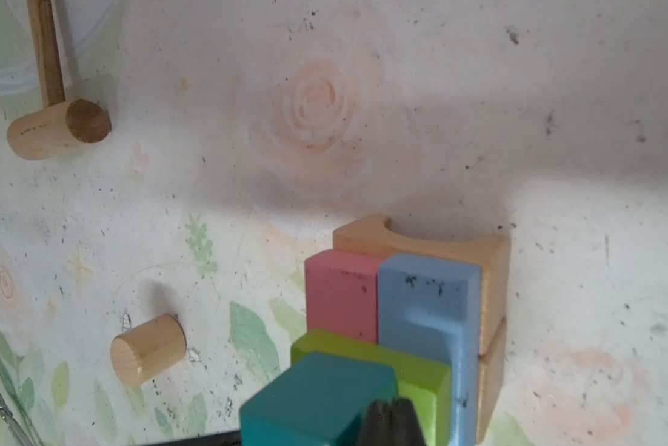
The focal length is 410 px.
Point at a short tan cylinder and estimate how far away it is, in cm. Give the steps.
Pixel: (148, 349)
Opposite edges: (136, 326), (159, 372)
Apparent size = √((159 - 136)² + (372 - 326)²) = 51 px
True size ≈ 2.8 cm
Depth = focal length · true size / apparent size = 410 · 2.8 / 51 = 22.5 cm
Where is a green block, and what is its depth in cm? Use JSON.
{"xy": [423, 377], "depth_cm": 11.3}
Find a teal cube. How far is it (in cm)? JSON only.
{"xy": [302, 417], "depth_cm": 9.4}
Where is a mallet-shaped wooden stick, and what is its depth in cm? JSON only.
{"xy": [71, 124], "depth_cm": 23.4}
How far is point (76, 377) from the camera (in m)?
0.329
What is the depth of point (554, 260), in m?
0.144
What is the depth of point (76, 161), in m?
0.281
